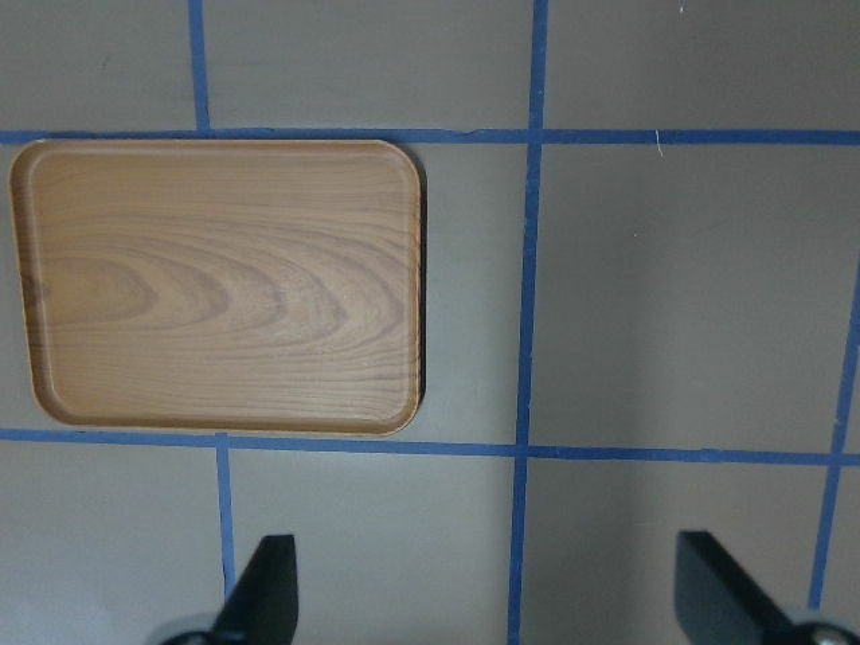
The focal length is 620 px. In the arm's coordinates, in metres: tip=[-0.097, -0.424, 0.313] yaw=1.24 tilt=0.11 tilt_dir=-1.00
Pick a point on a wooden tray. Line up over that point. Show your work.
Wooden tray: at (212, 282)
Spot straight below the gripper: (477, 321)
Gap right in the picture ≈ -0.203 m
Gap up in the picture ≈ 0.031 m
Picture right, in the arm's axes = (cos(yaw), sin(yaw)) = (cos(1.24), sin(1.24)) = (0.325, 0.946)
Picture up, in the arm's axes = (-sin(yaw), cos(yaw)) = (-0.946, 0.325)
Move = gap right × picture right + gap up × picture up = -0.203 × (0.325, 0.946) + 0.031 × (-0.946, 0.325) = (-0.095, -0.182) m
Target = tip + move = (-0.097, -0.424) + (-0.095, -0.182) = (-0.192, -0.606) m
Length of the move = √((-0.095)² + (-0.182)²) = 0.205 m
Lined up to begin with (within 0.02 m)? 0.205 ≥ 0.02, so no
